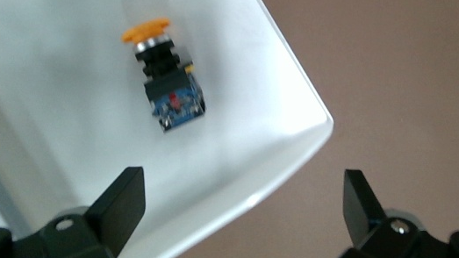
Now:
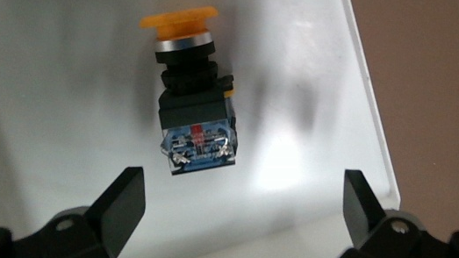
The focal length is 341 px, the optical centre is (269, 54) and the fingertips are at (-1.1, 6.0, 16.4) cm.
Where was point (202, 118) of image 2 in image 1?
[174, 88]
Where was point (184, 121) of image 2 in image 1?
[163, 93]
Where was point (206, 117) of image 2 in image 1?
[177, 86]
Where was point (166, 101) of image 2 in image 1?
[148, 84]
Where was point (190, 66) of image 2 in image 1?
[158, 57]
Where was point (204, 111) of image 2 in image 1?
[174, 83]
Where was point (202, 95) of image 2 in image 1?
[171, 73]
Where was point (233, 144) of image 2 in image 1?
[199, 101]
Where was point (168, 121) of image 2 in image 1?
[153, 95]
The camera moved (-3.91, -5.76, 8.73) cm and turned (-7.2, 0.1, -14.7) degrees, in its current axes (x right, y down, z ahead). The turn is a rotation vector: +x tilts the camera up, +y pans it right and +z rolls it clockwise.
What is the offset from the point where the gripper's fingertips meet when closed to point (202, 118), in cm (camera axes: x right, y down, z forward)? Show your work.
In image 1: (174, 88)
Lens distortion: small
With the camera's turn undone = (174, 88) rotated by (7.2, -0.1, 14.7) degrees = (173, 20)
Parallax in y = 20 - 118 = -98 px
Pixels from centre = 20 - 54 = -34 px
Depth = (focal length * move down - pixels from centre * move ahead) / parallax = (341 * (-5.76) - (-34) * 8.73) / (-98) = (-1964.16 - (-296.82)) / (-98) = -1667.34 / (-98) = 17.0 cm
Right of the camera = (x - centre x) * depth / focal length = (202 - 269) * 17.0 / 341 = -3.3 cm
Down from the camera = (y - centre y) * depth / focal length = (118 - 54) * 17.0 / 341 = 3.2 cm
Offset = (right, down, depth) - fingertips = (-3.3, 3.2, 17.0) - (-1.1, 6.0, 16.4) = (-2.2, -2.8, 0.6) cm
Is that point where the fingertips would close? no
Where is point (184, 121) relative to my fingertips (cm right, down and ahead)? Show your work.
In image 1: (163, 93)
Lens distortion: small
With the camera's turn undone = (163, 93) rotated by (7.2, -0.1, 14.7) degrees = (162, 22)
Parallax in y = 22 - 121 = -99 px
Pixels from centre = 22 - 54 = -32 px
Depth = (focal length * move down - pixels from centre * move ahead) / parallax = (341 * (-5.76) - (-32) * 8.73) / (-99) = (-1964.16 - (-279.36)) / (-99) = -1684.8 / (-99) = 17.0 cm
Right of the camera = (x - centre x) * depth / focal length = (184 - 269) * 17.0 / 341 = -4.2 cm
Down from the camera = (y - centre y) * depth / focal length = (121 - 54) * 17.0 / 341 = 3.3 cm
Offset = (right, down, depth) - fingertips = (-4.2, 3.3, 17.0) - (-1.1, 6.0, 16.4) = (-3.1, -2.7, 0.6) cm
Is that point where the fingertips would close? no
